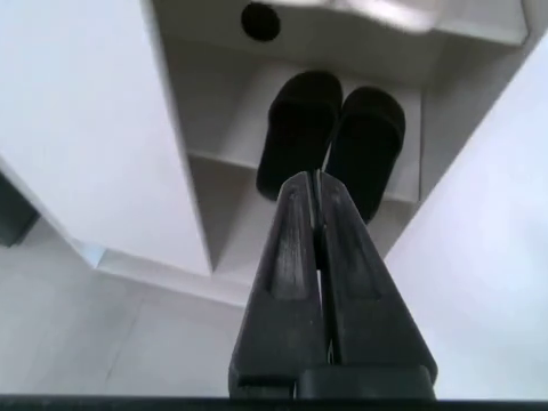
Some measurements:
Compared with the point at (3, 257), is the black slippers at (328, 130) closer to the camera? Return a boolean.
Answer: True
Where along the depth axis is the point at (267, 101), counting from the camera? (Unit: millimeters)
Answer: 566 mm.
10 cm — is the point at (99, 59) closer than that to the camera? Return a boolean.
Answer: False
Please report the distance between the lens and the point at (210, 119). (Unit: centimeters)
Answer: 54.9 cm.
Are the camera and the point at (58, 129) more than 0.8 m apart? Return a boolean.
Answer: False
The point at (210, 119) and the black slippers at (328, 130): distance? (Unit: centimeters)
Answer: 17.4 cm.
